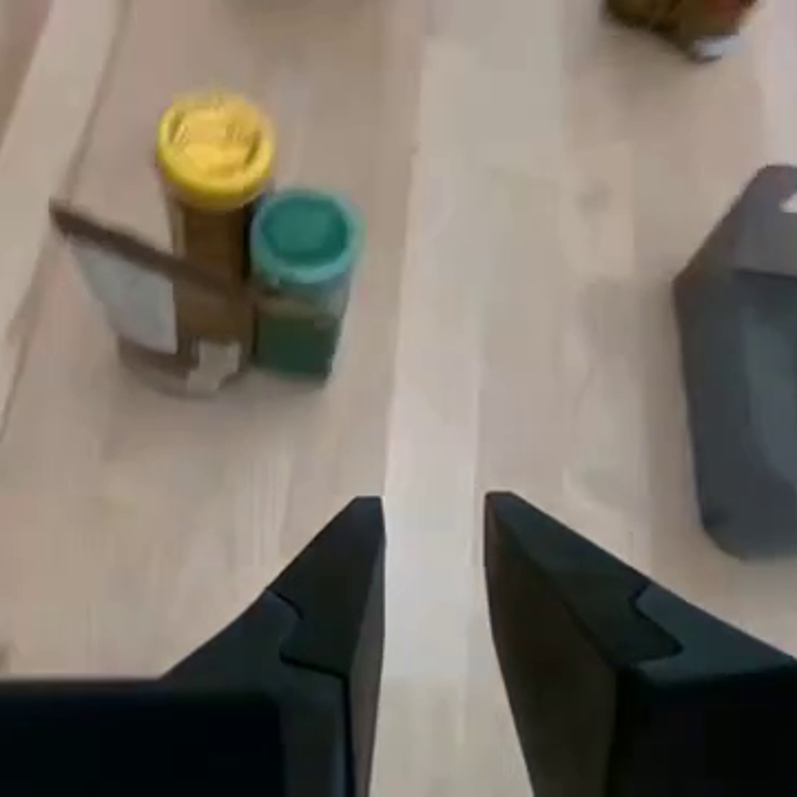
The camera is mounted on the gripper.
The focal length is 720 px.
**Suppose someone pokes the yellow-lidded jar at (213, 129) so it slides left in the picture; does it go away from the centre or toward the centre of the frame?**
away from the centre

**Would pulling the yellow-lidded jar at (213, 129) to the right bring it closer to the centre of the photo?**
yes

